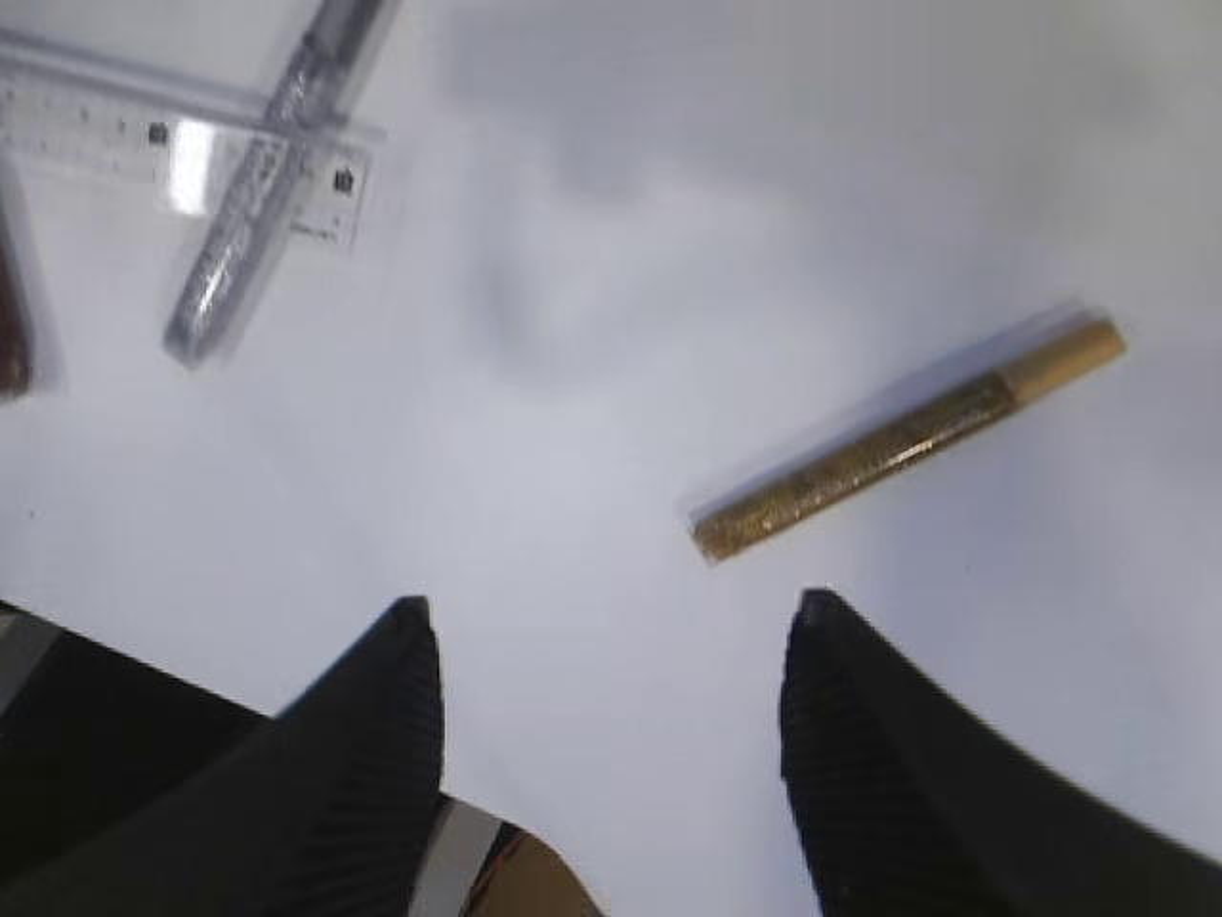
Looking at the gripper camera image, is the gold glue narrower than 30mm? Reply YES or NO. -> YES.
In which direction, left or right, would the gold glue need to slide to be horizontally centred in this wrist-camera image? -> left
